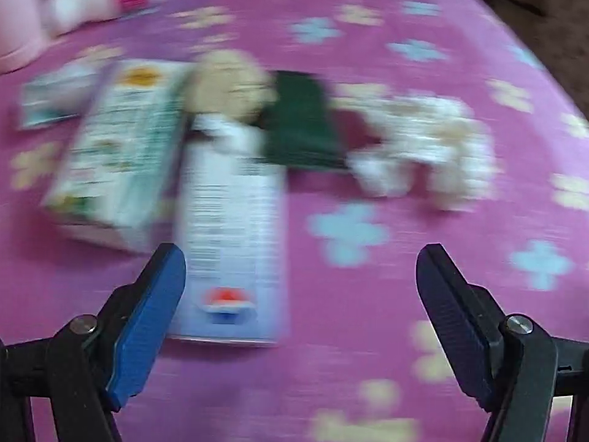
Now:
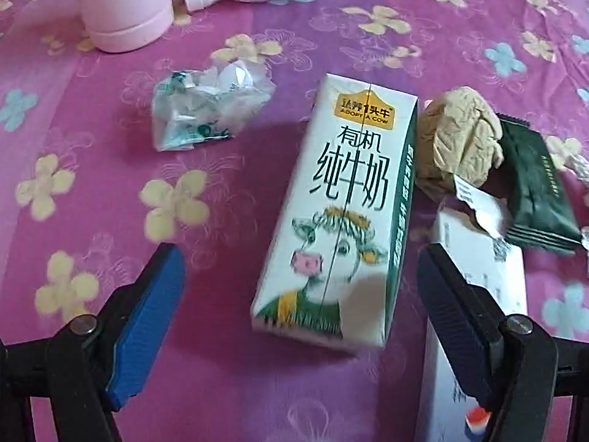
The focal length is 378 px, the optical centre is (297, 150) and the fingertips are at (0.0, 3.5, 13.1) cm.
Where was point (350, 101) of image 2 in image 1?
[127, 74]
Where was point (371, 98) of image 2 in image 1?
[145, 69]
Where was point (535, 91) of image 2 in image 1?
[338, 50]
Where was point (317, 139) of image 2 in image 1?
[103, 101]
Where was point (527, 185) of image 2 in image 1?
[278, 117]
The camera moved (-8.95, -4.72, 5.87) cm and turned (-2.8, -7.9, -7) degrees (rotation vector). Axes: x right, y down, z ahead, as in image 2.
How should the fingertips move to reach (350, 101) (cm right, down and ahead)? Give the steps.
Match in image 1: (127, 74)
Lens distortion: too large to triangulate
Depth by eye ≈ 16.9 cm
Right of the camera = (x - centre x) * depth / focal length = (350 - 297) * 16.9 / 378 = 2.4 cm
Down from the camera = (y - centre y) * depth / focal length = (101 - 150) * 16.9 / 378 = -2.2 cm
From the fingertips = (right, down, depth) - fingertips = (2.4, -2.2, 16.9) - (0.0, 3.5, 13.1) = (2.4, -5.7, 3.8) cm
Would the fingertips close on that exact spot? no
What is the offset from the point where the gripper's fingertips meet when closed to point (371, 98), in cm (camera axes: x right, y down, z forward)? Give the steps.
Match in image 1: (145, 69)
Lens distortion: too large to triangulate
Depth by eye ≈ 17.2 cm
Right of the camera = (x - centre x) * depth / focal length = (371 - 297) * 17.2 / 378 = 3.4 cm
Down from the camera = (y - centre y) * depth / focal length = (98 - 150) * 17.2 / 378 = -2.4 cm
From the fingertips = (right, down, depth) - fingertips = (3.4, -2.4, 17.2) - (0.0, 3.5, 13.1) = (3.4, -5.9, 4.1) cm
Would the fingertips close on that exact spot? no
